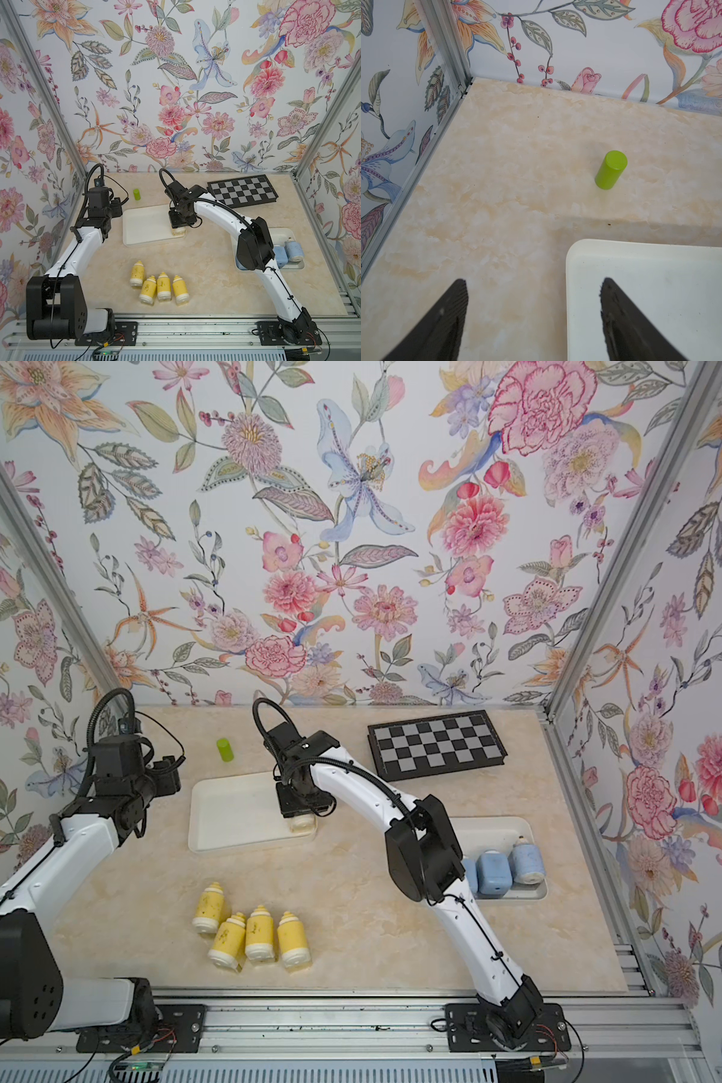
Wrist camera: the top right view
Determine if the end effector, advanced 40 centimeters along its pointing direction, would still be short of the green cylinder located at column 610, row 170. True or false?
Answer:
false
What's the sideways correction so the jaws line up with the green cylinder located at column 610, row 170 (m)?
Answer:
right by 0.101 meters
